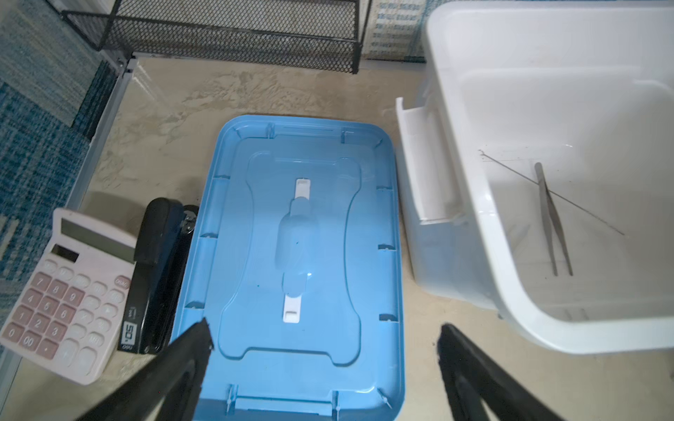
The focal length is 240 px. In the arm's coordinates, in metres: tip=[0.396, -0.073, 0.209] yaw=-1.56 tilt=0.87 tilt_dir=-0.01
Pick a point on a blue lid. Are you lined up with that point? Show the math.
Blue lid: pixel (293, 287)
Where the gripper would land, going straight down: (316, 320)
Error right in the image ~ -0.027 m
Error up in the image ~ 0.033 m
Image right, in the arm's axes = (cos(yaw), sin(yaw)) = (cos(-1.56), sin(-1.56)) = (0.011, -1.000)
Image up, in the arm's axes = (-sin(yaw), cos(yaw)) = (1.000, 0.011)
Move = error right * image right + error up * image up = -0.027 * (0.011, -1.000) + 0.033 * (1.000, 0.011) = (0.033, 0.027) m
Goal = tip + move = (0.396, -0.073) + (0.033, 0.027) = (0.429, -0.046) m
Length of the move = sqrt(0.033**2 + 0.027**2) = 0.043 m
Lined up (within 0.02 m)? 0.043 >= 0.02, so no
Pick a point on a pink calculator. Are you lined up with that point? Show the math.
Pink calculator: pixel (64, 319)
Where the gripper would land, going straight down: (316, 320)
Error right in the image ~ -0.265 m
Error up in the image ~ 0.002 m
Image right, in the arm's axes = (cos(yaw), sin(yaw)) = (cos(-1.56), sin(-1.56)) = (0.011, -1.000)
Image up, in the arm's axes = (-sin(yaw), cos(yaw)) = (1.000, 0.011)
Move = error right * image right + error up * image up = -0.265 * (0.011, -1.000) + 0.002 * (1.000, 0.011) = (-0.001, 0.265) m
Goal = tip + move = (0.396, -0.073) + (-0.001, 0.265) = (0.395, 0.192) m
Length of the move = sqrt((-0.001)**2 + 0.265**2) = 0.265 m
Lined up (within 0.02 m)? 0.265 >= 0.02, so no
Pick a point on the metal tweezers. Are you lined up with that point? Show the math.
Metal tweezers: pixel (548, 211)
Where the gripper would land, going straight down: (316, 320)
Error right in the image ~ 0.312 m
Error up in the image ~ 0.123 m
Image right, in the arm's axes = (cos(yaw), sin(yaw)) = (cos(-1.56), sin(-1.56)) = (0.011, -1.000)
Image up, in the arm's axes = (-sin(yaw), cos(yaw)) = (1.000, 0.011)
Move = error right * image right + error up * image up = 0.312 * (0.011, -1.000) + 0.123 * (1.000, 0.011) = (0.126, -0.311) m
Goal = tip + move = (0.396, -0.073) + (0.126, -0.311) = (0.522, -0.384) m
Length of the move = sqrt(0.126**2 + (-0.311)**2) = 0.336 m
Lined up (within 0.02 m)? 0.336 >= 0.02, so no
